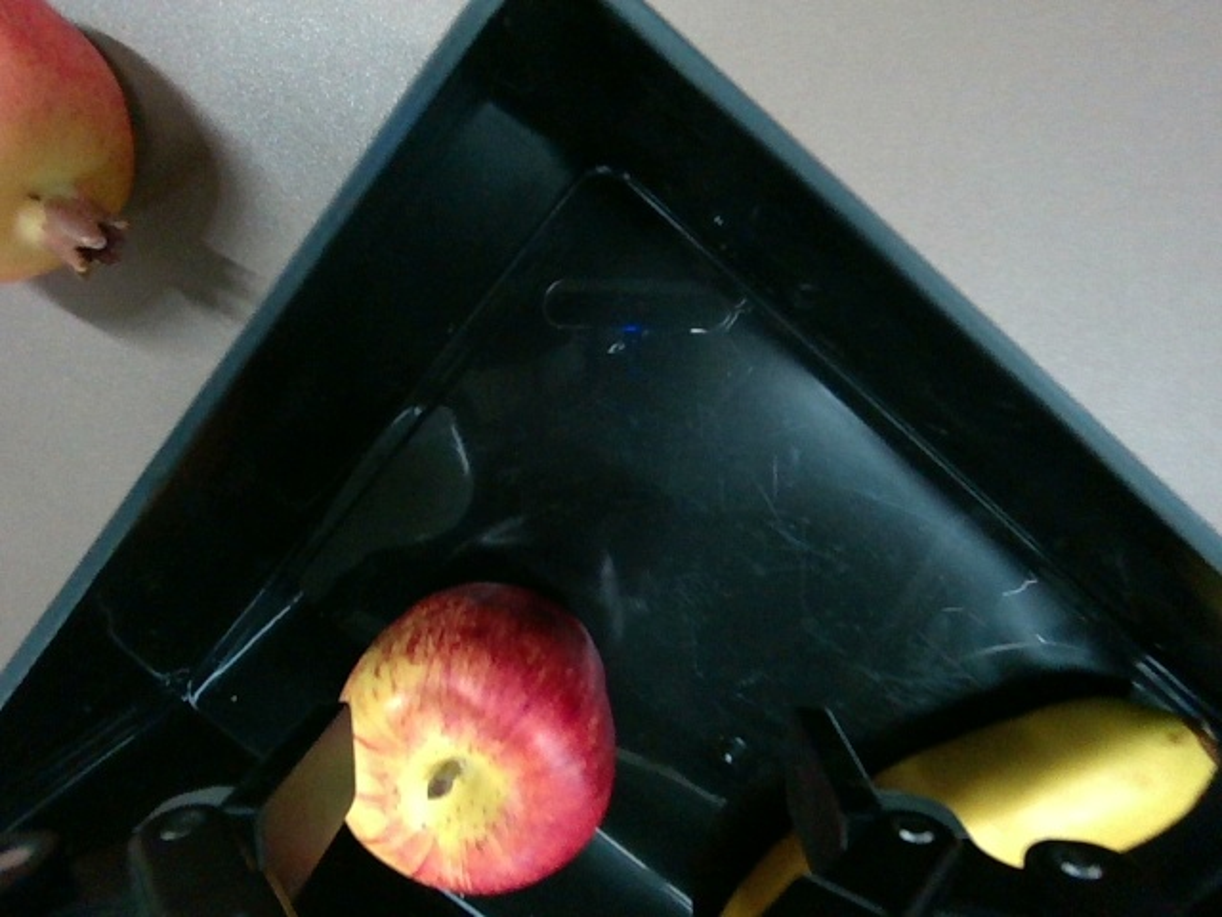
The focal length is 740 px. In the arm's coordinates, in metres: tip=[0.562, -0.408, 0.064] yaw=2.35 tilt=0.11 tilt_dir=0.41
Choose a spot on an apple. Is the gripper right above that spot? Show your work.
Apple: at (478, 696)
Going straight down, the gripper lands at: (574, 725)
Error right in the image ≈ -0.021 m
Error up in the image ≈ 0.010 m
Image right, in the arm's axes = (cos(yaw), sin(yaw)) = (cos(2.35), sin(2.35)) = (-0.703, 0.711)
Image up, in the arm's axes = (-sin(yaw), cos(yaw)) = (-0.711, -0.703)
Move = error right × image right + error up × image up = -0.021 × (-0.703, 0.711) + 0.010 × (-0.711, -0.703) = (0.008, -0.022) m
Goal = tip + move = (0.562, -0.408) + (0.008, -0.022) = (0.570, -0.430) m
Length of the move = √(0.008² + (-0.022)²) = 0.023 m
Lined up (within 0.02 m)? 0.023 ≥ 0.02, so no
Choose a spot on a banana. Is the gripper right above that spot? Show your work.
Banana: at (1104, 772)
Going straight down, the gripper lands at: (574, 725)
Error right in the image ≈ 0.141 m
Error up in the image ≈ -0.031 m
Image right, in the arm's axes = (cos(yaw), sin(yaw)) = (cos(2.35), sin(2.35)) = (-0.703, 0.711)
Image up, in the arm's axes = (-sin(yaw), cos(yaw)) = (-0.711, -0.703)
Move = error right × image right + error up × image up = 0.141 × (-0.703, 0.711) + (-0.031) × (-0.711, -0.703) = (-0.077, 0.122) m
Goal = tip + move = (0.562, -0.408) + (-0.077, 0.122) = (0.485, -0.286) m
Length of the move = √((-0.077)² + 0.122²) = 0.144 m
Lined up (within 0.02 m)? 0.144 ≥ 0.02, so no
